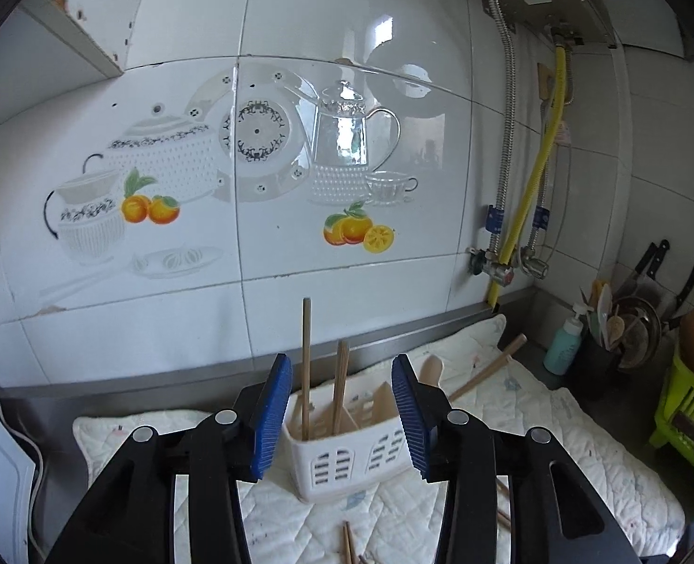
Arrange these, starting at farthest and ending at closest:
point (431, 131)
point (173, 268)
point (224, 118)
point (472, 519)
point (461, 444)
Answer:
point (431, 131)
point (173, 268)
point (224, 118)
point (461, 444)
point (472, 519)

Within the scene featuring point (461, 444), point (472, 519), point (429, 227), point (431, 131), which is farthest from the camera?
point (429, 227)

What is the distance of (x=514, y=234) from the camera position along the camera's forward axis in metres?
0.465

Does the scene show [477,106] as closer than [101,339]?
No

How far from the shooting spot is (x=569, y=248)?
52.0cm

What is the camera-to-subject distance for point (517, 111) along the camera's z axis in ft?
1.300

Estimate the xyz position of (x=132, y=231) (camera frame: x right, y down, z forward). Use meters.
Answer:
(-0.220, -0.053, 0.235)

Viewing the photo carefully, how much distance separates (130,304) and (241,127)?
0.747ft

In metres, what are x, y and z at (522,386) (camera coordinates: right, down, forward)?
(0.337, 0.197, 0.455)

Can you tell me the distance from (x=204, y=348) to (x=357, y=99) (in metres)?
0.351

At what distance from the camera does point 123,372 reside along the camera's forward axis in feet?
0.912

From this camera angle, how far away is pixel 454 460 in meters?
0.062

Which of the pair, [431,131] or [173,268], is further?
[431,131]

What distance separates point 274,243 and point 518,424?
1.517ft

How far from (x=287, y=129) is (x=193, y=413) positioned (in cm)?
35.5

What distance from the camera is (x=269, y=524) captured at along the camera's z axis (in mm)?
234

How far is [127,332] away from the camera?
0.877 feet

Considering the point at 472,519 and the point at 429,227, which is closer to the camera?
the point at 472,519

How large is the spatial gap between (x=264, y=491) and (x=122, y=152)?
0.412 metres

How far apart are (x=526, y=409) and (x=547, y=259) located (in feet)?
1.225

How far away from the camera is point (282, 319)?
357 mm

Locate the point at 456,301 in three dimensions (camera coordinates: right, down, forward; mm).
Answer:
(198, 34, 496)

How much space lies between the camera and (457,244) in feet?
1.451
